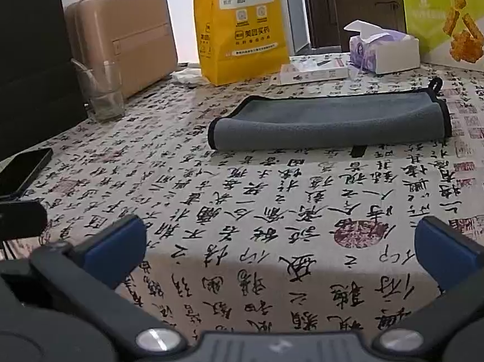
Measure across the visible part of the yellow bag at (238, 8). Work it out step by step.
True size ≈ 19.4 cm
Edge pixels: (194, 13), (280, 4)
Size in the image = √((280 - 194)² + (13 - 4)²) = 86 px
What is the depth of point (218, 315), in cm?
32.5
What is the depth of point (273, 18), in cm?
87.1
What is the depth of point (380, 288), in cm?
27.2
